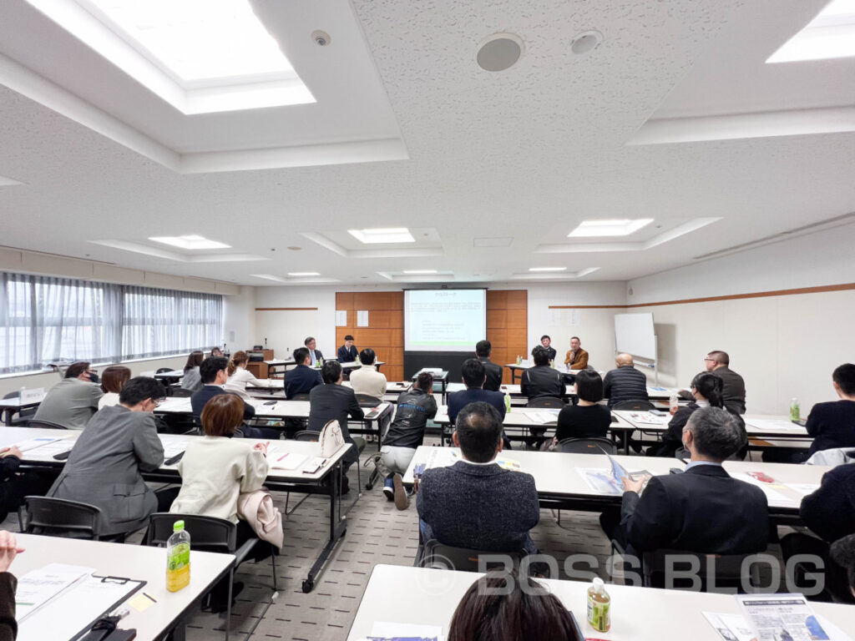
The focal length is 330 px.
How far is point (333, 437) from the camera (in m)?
2.420
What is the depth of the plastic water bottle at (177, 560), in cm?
117.6
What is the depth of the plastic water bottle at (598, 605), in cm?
101.2
